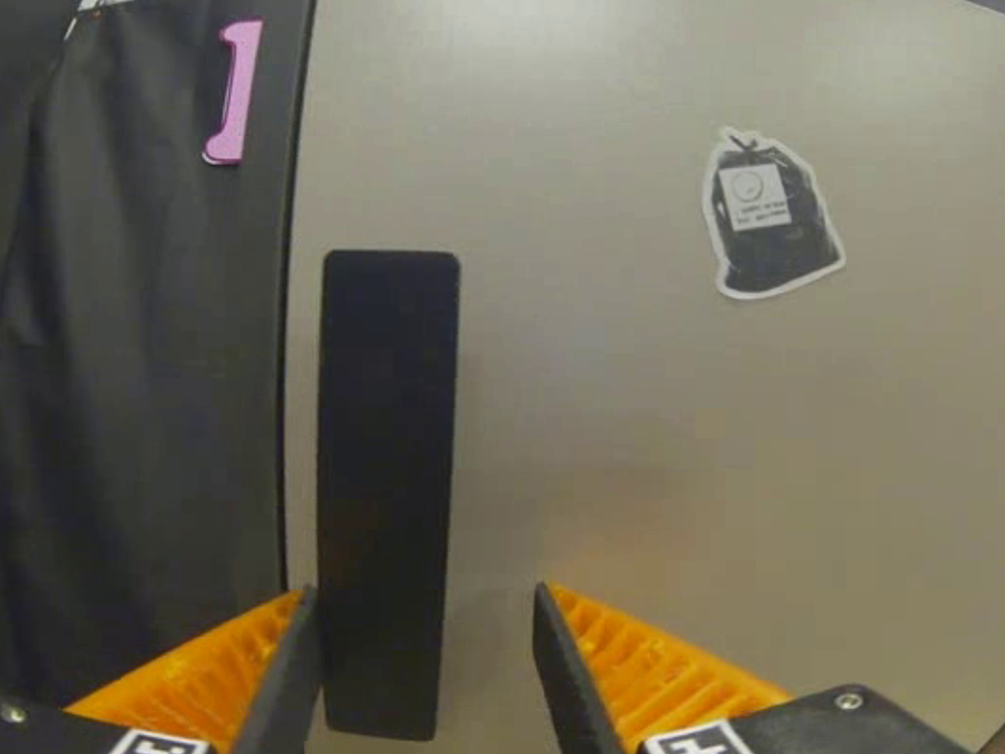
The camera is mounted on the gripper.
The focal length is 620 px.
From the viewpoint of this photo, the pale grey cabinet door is 0.150 m away.
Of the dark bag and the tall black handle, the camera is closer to the tall black handle.
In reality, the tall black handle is 0.030 m wide.
